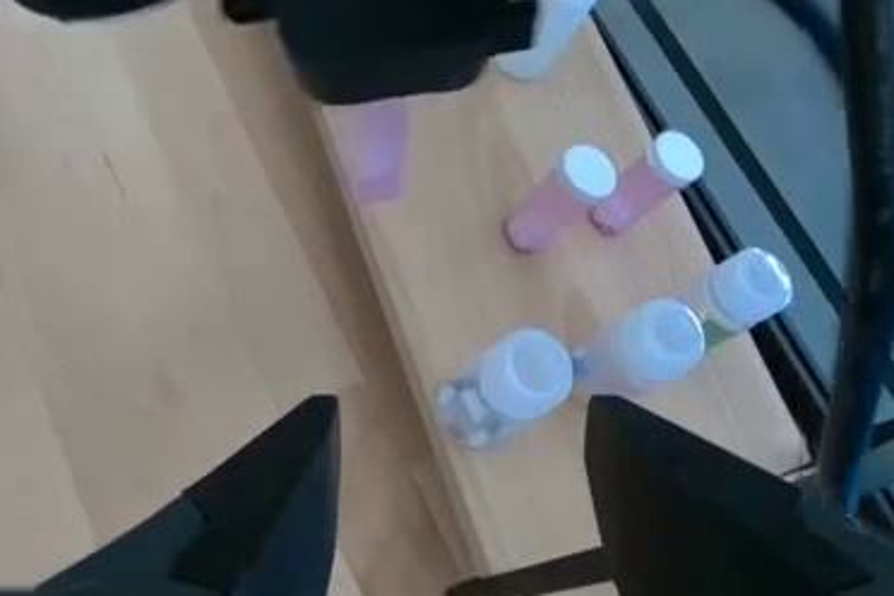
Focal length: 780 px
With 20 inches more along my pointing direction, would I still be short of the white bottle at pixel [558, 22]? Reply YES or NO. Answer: NO
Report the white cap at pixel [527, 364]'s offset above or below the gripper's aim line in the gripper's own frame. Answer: down: 2.6 inches
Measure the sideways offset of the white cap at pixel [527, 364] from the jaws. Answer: right: 1.7 inches
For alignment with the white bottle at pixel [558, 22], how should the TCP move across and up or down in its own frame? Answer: right: 3.2 inches and up: 2.1 inches
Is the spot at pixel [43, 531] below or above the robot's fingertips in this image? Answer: below
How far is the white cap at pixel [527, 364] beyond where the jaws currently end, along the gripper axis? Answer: 6.8 inches
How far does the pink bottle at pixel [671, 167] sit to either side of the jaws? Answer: right: 4.9 inches
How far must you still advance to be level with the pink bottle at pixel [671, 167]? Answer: 10.4 inches
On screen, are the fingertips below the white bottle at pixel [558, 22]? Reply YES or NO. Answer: YES
